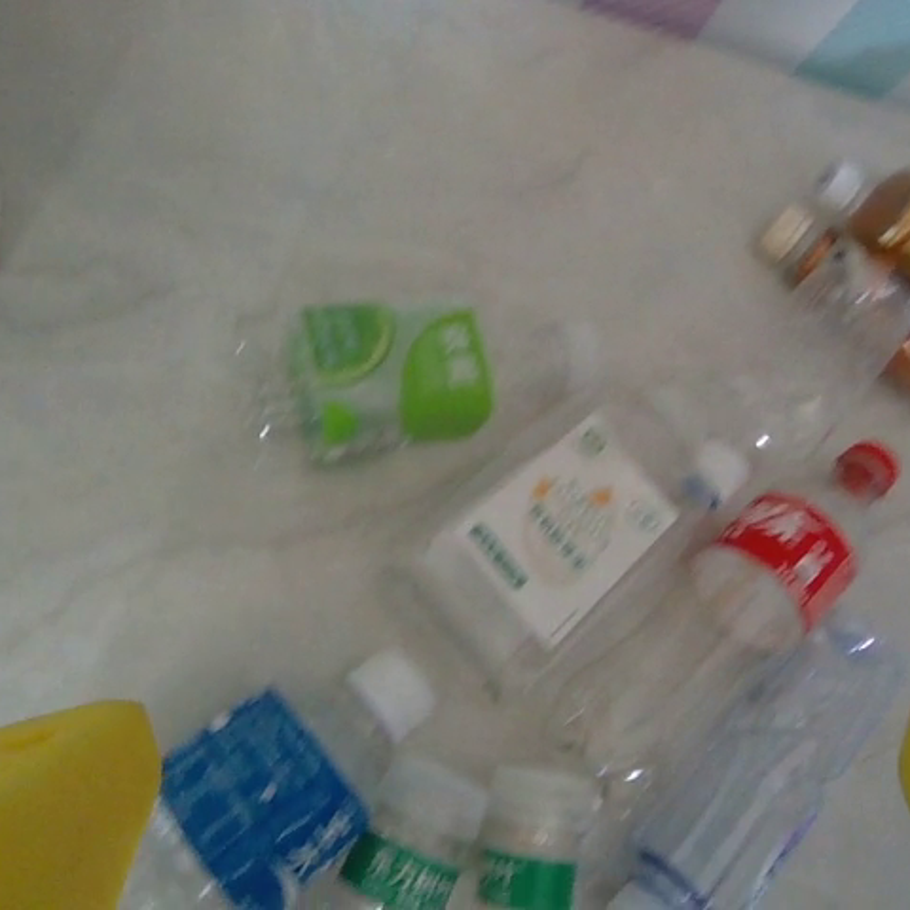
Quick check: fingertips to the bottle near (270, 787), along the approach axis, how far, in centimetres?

Approx. 9.4 centimetres

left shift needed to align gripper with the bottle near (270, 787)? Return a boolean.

True

